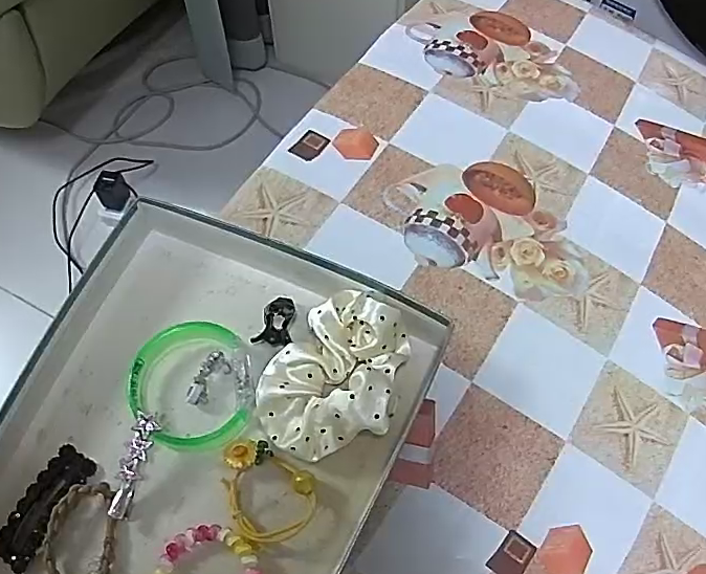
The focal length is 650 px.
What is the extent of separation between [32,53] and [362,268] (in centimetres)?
79.2

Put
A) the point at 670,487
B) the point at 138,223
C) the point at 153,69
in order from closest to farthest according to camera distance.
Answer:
1. the point at 670,487
2. the point at 138,223
3. the point at 153,69

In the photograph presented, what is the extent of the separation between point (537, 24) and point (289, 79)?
2.673 feet

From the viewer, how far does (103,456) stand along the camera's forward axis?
34.1cm

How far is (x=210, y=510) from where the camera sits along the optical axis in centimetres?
32.8

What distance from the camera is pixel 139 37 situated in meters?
1.341

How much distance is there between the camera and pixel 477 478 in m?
0.344

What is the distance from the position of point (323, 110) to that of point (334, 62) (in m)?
0.795

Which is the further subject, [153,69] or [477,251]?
[153,69]

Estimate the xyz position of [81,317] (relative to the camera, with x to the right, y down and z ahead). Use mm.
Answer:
(-166, 14, 372)

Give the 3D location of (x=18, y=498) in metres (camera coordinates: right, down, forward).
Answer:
(-0.198, 0.118, 0.328)

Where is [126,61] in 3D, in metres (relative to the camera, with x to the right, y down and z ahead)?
(-0.476, -0.519, 1.303)

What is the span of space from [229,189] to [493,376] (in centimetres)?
84.5

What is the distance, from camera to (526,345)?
38.5 cm

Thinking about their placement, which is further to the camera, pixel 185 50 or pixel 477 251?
pixel 185 50

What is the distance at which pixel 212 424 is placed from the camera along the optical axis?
35.1 cm

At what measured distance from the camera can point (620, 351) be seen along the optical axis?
15.12 inches

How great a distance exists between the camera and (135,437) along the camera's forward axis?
0.327 m

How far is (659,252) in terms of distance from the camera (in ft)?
1.377

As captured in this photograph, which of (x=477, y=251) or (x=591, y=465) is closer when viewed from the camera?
(x=591, y=465)

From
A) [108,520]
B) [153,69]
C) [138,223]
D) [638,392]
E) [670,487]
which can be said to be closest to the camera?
[108,520]

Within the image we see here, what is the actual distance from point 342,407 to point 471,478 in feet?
0.287

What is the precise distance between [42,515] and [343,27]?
1017 mm
